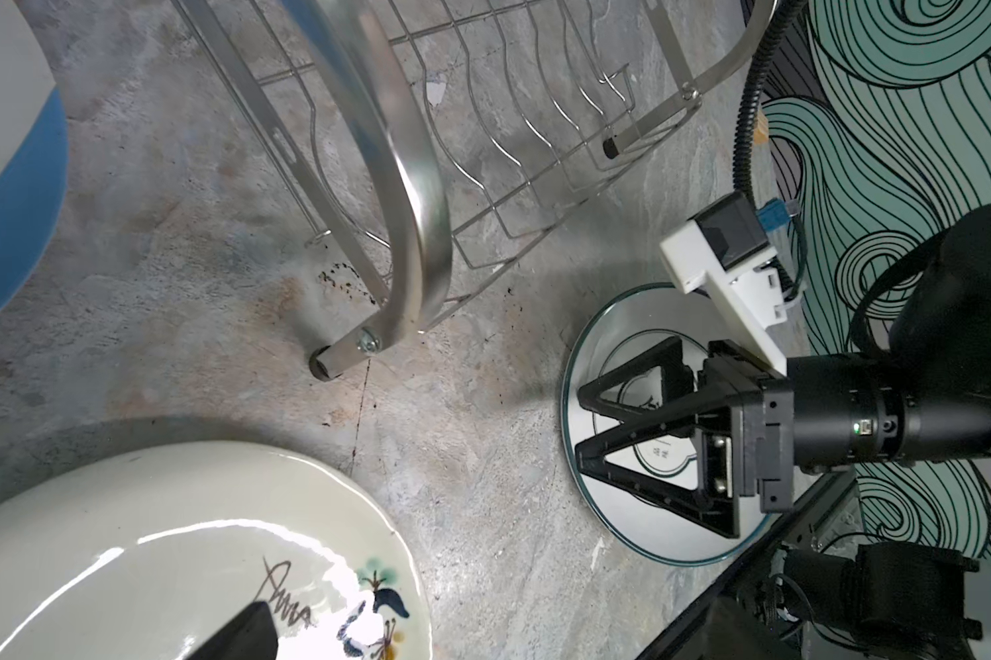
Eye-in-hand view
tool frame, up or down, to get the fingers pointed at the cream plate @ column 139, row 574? down
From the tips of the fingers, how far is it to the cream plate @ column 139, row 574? 152 millimetres
